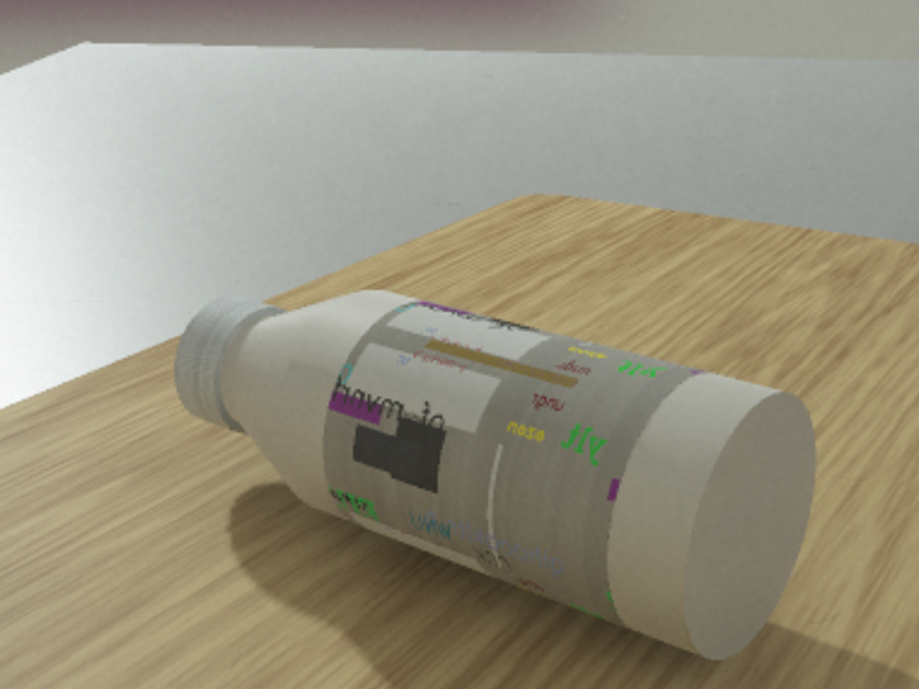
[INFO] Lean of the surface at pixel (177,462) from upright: 90°
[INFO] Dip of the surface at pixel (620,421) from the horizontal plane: 37°
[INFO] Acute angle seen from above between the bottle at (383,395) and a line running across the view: 39°
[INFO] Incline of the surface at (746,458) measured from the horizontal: 90°
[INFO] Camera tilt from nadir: 71°
